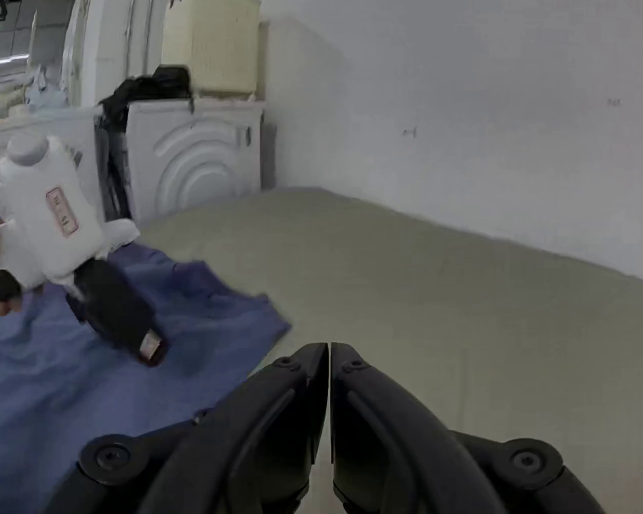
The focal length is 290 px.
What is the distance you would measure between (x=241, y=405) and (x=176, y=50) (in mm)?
1214

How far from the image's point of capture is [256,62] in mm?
1029

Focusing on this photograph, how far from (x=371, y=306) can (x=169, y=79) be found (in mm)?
940

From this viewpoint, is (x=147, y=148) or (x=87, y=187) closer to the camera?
(x=87, y=187)

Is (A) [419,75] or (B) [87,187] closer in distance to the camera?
(B) [87,187]

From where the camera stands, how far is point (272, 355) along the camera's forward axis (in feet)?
1.042

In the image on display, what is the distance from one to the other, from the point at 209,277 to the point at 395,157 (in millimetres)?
741

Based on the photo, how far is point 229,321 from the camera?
1.181ft

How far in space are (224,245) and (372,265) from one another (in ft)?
1.010

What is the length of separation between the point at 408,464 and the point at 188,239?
0.644 m

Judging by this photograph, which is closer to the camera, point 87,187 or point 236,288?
point 236,288

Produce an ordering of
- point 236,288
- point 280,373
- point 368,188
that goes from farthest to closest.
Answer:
1. point 368,188
2. point 236,288
3. point 280,373

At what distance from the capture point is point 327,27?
85.6cm

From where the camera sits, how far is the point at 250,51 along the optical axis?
0.978 meters

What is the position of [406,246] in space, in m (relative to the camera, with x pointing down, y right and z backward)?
(-0.021, 0.194, -0.633)

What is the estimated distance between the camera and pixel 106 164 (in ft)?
2.266

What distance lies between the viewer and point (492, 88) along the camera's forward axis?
63.1cm

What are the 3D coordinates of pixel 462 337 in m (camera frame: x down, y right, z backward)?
(0.113, 0.187, -0.349)

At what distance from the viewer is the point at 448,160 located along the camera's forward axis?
0.798 m

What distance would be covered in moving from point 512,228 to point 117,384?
960mm

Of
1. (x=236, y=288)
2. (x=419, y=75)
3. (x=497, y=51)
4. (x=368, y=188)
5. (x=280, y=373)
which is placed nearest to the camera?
(x=280, y=373)

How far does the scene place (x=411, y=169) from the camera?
34.86 inches

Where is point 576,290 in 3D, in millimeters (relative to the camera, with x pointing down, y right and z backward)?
(91, 531, -443)
